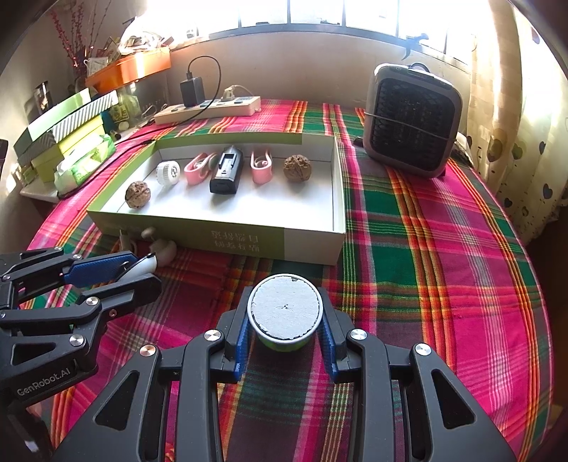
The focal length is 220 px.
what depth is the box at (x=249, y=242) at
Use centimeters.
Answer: approx. 14.7 cm
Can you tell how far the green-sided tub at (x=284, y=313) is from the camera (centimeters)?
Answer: approx. 9.2 cm
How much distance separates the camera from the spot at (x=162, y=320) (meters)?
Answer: approx. 0.127 m
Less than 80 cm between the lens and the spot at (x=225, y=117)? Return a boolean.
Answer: true
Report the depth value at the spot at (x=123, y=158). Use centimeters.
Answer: approx. 30.2 cm
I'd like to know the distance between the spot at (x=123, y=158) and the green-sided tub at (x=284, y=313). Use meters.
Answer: approx. 0.402 m
